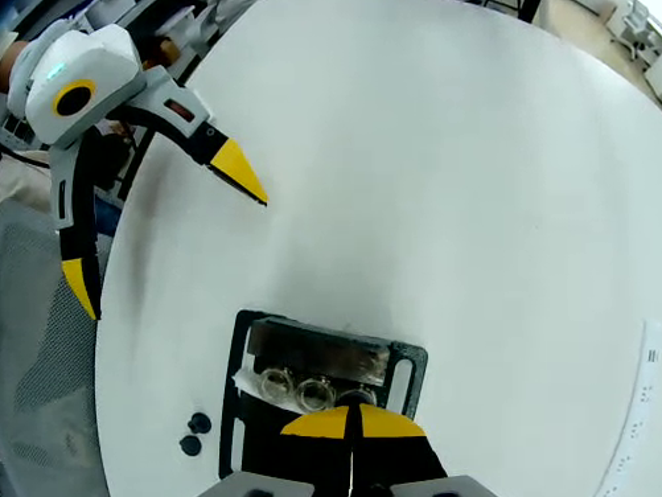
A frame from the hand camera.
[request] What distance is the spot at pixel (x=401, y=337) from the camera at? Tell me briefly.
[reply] Somewhere near 18.2 cm.
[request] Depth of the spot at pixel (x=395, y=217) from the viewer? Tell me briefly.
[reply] Somewhere near 20.4 cm.
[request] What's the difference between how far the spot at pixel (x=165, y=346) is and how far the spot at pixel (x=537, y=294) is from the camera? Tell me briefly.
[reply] Approximately 2.8 cm.
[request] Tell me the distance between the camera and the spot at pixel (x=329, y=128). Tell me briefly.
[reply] Roughly 23.3 cm.
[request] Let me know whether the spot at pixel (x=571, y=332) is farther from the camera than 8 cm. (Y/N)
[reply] Y
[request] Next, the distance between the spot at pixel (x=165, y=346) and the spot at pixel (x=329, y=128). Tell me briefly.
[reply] approx 23.9 cm
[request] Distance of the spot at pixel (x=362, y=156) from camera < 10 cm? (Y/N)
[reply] N
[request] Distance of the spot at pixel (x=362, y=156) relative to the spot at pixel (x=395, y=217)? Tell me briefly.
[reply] Best guess: 6.0 cm.
